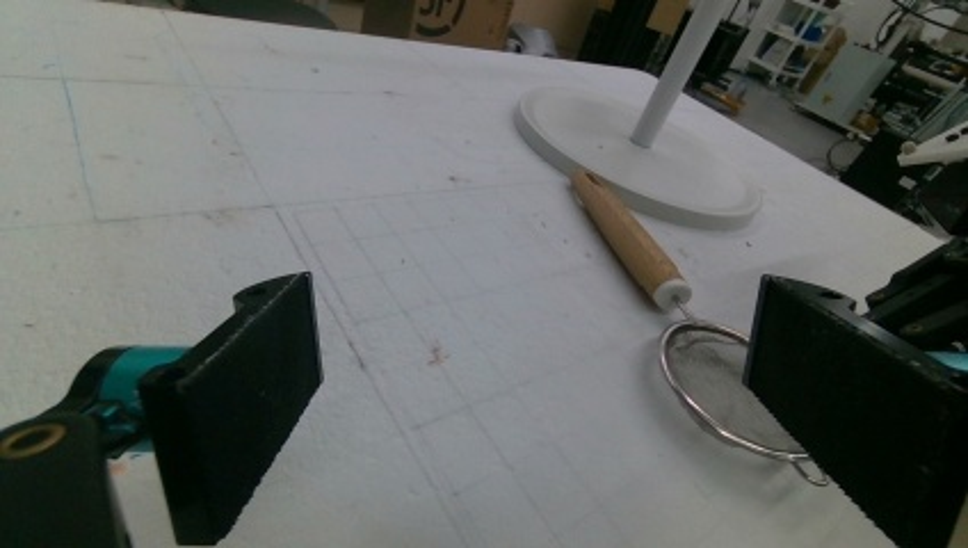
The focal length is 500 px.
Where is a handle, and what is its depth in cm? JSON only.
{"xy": [642, 256], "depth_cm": 24.9}
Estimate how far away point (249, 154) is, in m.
0.24
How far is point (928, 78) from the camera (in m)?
3.60
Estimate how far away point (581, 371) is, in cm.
19.2
